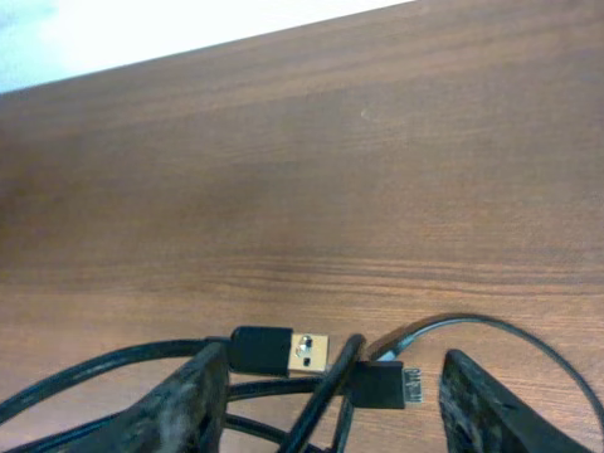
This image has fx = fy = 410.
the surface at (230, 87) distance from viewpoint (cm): 61.8
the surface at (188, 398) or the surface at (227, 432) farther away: surface at (227, 432)
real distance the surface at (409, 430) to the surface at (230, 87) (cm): 51.2
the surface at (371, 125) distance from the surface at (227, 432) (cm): 36.0
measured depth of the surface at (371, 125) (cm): 48.0
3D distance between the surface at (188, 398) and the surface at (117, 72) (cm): 82.2
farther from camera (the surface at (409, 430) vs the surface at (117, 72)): surface at (117, 72)
